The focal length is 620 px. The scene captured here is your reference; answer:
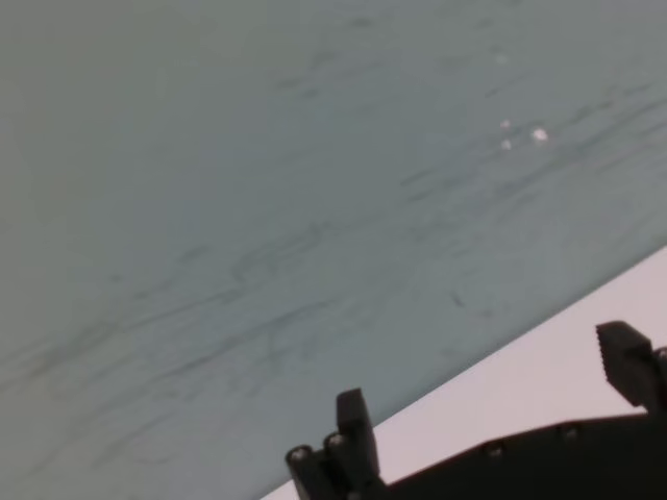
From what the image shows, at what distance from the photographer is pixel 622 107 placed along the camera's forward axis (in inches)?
17.98

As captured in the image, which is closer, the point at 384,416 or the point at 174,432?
the point at 174,432

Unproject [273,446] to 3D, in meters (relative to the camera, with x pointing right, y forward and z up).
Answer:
(-0.044, 0.412, -0.121)

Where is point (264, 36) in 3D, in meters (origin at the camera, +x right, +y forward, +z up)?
(-0.045, 0.371, 0.132)

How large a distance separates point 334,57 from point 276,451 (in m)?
0.254

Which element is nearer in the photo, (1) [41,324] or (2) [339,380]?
(1) [41,324]

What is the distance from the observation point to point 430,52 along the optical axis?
40.5 cm

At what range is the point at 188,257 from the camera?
0.377 metres

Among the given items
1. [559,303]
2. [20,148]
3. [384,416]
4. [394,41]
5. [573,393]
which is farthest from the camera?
[559,303]

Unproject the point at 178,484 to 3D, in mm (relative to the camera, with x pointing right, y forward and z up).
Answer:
(-102, 397, -140)

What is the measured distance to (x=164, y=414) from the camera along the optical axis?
387 millimetres

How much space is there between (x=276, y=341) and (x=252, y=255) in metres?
0.058

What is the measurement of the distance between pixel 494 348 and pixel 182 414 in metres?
0.220

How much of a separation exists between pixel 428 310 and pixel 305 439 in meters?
0.120

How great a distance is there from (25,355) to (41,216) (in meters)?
0.080

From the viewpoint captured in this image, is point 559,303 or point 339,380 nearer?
point 339,380

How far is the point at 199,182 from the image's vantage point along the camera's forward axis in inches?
14.65

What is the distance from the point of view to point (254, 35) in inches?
14.53

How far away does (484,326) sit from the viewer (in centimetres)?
44.7

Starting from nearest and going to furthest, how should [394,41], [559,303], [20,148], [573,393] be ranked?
[20,148] → [573,393] → [394,41] → [559,303]

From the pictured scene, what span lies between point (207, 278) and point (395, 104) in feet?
0.532

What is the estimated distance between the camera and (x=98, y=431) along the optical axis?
0.377 metres

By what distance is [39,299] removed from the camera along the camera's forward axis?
1.166ft
